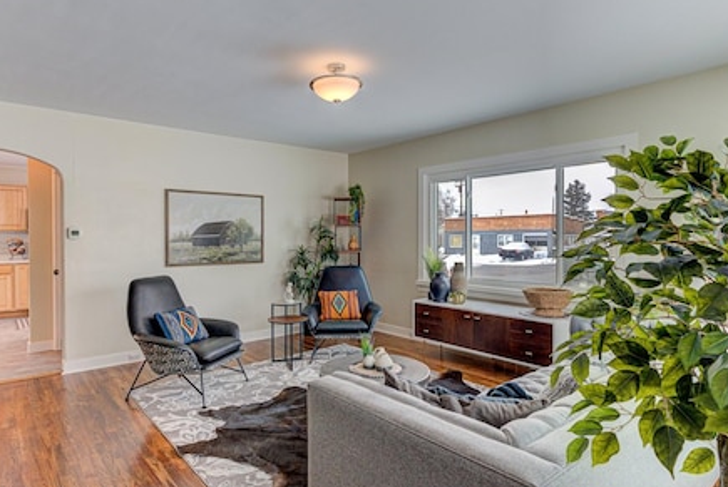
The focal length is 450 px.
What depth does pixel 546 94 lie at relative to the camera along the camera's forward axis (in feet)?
13.3

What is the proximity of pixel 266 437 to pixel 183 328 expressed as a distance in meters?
1.46

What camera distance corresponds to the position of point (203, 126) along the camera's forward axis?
5.06 m

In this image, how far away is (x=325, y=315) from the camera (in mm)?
5247

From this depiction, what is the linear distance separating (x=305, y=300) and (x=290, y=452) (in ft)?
11.1

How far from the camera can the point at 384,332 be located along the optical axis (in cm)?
631

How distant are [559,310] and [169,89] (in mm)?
3988

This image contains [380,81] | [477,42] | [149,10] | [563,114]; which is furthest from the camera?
[563,114]

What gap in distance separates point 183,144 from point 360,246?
2824 mm

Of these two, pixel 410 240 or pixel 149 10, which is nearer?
pixel 149 10

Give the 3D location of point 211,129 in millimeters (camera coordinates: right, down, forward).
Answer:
(-1813, -1351, 5217)

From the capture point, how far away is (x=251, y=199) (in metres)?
5.82

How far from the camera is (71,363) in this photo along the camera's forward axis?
4.49 m

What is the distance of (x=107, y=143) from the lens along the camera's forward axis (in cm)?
469

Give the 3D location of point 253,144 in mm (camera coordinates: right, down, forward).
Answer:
(-1464, -1303, 5823)

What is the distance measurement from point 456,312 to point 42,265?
189 inches

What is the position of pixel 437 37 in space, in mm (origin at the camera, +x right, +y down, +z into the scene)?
(465, -1322, 2858)

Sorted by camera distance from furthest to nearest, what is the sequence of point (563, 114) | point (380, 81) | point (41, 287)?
point (41, 287)
point (563, 114)
point (380, 81)

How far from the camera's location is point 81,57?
308cm

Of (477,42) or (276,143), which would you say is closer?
(477,42)

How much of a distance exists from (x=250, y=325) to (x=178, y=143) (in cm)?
246

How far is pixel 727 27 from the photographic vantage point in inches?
110

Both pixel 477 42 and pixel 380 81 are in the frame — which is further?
pixel 380 81
